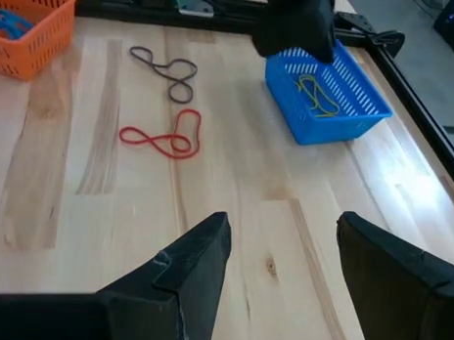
- State the lateral offset of the orange rectangular plastic basket at (18,58) with respect to the gripper tips.
a: 10 inches right b: 10 inches left
- b
- State the lateral offset of the blue basket at (343,82) with respect to the gripper tips.
a: 4 inches left b: 4 inches right
- b
- Question for the scene: gripper goes 7 inches ahead in its facing direction — is the blue basket at (343,82) still beyond it?
a: No b: Yes
- b
- Work out whether, in its camera frame, the gripper shifts up or down to point straight at the orange rectangular plastic basket at (18,58).
a: up b: down
- a
- How far ahead, along the approach direction, is the orange rectangular plastic basket at (18,58) from the gripper fingers?
a: 9 inches b: 1 inch c: 2 inches d: 5 inches
- a
